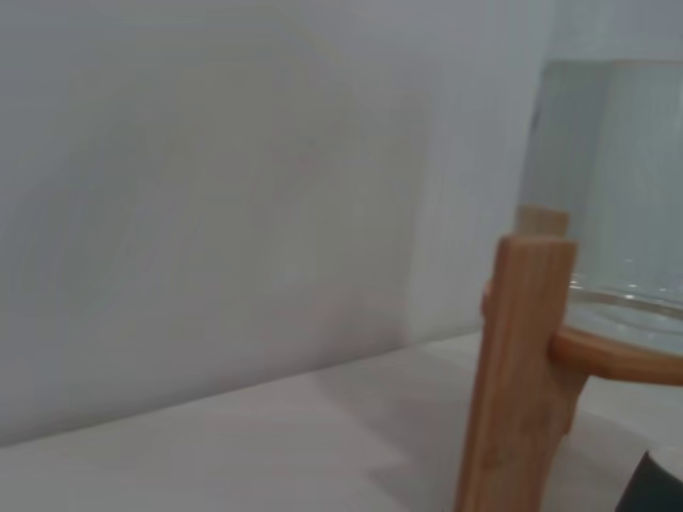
What depth would a depth sensor at the camera report for the spot at pixel (96,150) (centimeters)? Format: JSON
Answer: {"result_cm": 33.9}
Is it the spot at pixel (275,330) or the spot at pixel (261,460) that's closer to the camera? Format: JSON
Answer: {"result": "spot at pixel (261,460)"}
Estimate how far from the lens the spot at pixel (26,168) is. [centimeters] Format: JSON
Answer: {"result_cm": 31.9}
So how far away from us is the spot at pixel (342,153) in this picture (centimeters)? Format: JSON
Answer: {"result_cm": 45.1}
